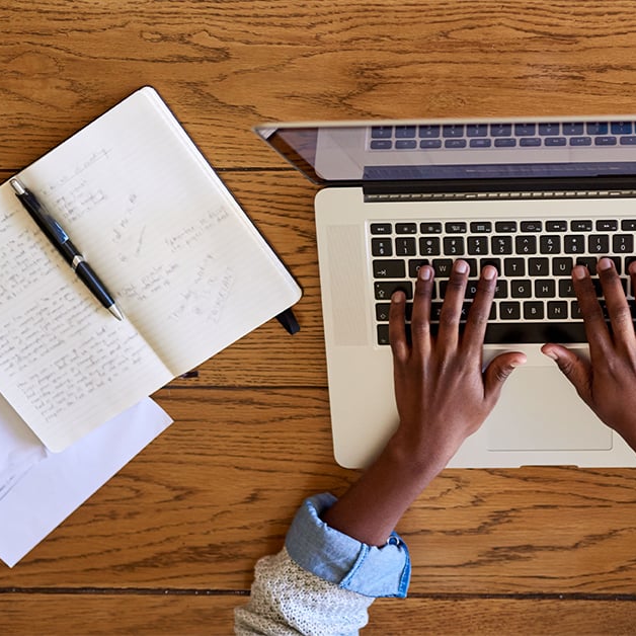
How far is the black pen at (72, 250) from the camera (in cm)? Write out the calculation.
Edge pixels: (11, 178), (123, 319)
Actual size across the view ≈ 17.5 cm
Size in the image = √((123 - 11)² + (319 - 178)²) = 180 px
Focal length ≈ 870 px
Depth = focal length · actual size / size in the image = 870 · 17.5 / 180 = 84.6 cm
